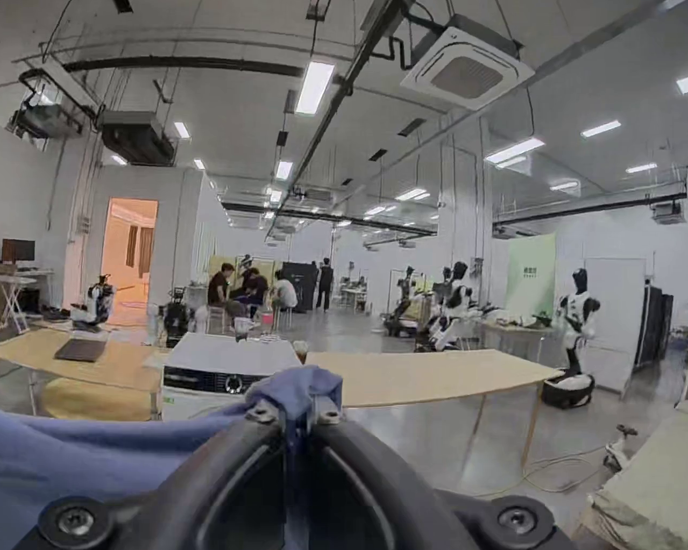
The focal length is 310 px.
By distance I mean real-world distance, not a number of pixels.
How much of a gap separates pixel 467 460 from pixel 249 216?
7.888 m

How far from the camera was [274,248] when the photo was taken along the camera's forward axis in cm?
798.8

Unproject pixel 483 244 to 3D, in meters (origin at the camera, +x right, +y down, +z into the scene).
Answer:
(3.100, -0.646, 6.374)

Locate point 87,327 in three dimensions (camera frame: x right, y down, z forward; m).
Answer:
(-2.861, 0.633, 2.597)

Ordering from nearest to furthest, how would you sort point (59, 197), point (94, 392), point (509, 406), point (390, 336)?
point (94, 392) → point (509, 406) → point (59, 197) → point (390, 336)

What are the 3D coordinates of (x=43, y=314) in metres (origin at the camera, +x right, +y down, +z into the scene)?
(-4.934, 0.738, 3.364)

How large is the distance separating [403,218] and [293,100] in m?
4.377

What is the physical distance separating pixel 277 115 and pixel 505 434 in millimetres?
7857

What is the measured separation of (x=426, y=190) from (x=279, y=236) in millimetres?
4140

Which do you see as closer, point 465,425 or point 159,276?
point 465,425

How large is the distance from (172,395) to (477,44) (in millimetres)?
3242

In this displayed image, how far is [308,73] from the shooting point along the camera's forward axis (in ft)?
9.577

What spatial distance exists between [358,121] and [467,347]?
5889 millimetres

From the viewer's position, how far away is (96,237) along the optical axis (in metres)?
4.742

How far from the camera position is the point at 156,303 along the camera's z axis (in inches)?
205.48

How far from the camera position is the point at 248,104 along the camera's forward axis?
640.3 centimetres

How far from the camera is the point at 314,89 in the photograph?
3.244 m

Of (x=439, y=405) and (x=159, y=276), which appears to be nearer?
(x=439, y=405)

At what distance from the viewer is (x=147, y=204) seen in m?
5.336

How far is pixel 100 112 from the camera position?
3683 mm

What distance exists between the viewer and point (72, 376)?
34.89 inches

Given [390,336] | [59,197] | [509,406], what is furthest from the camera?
[390,336]

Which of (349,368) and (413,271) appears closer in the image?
(349,368)
